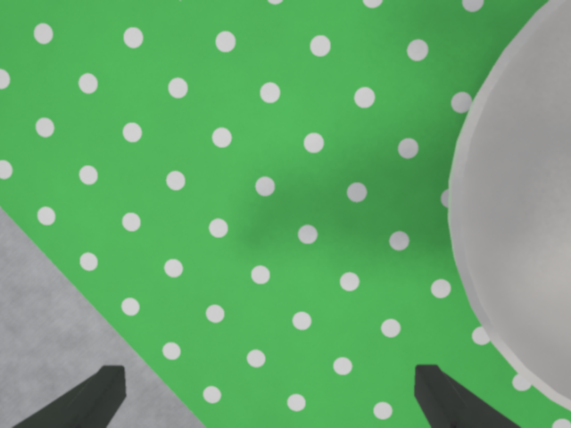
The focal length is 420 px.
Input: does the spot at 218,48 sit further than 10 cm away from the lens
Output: Yep
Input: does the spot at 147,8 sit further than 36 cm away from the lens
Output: Nope
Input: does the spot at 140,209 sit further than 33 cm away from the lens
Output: Nope
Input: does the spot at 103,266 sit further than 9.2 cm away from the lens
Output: Yep
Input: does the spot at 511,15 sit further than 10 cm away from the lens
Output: Yep
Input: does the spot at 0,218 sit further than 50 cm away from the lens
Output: Yep
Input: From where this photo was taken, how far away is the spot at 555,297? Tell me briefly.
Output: It's roughly 17.3 cm from the lens.
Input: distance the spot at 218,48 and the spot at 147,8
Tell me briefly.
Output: Looks like 3.5 cm.
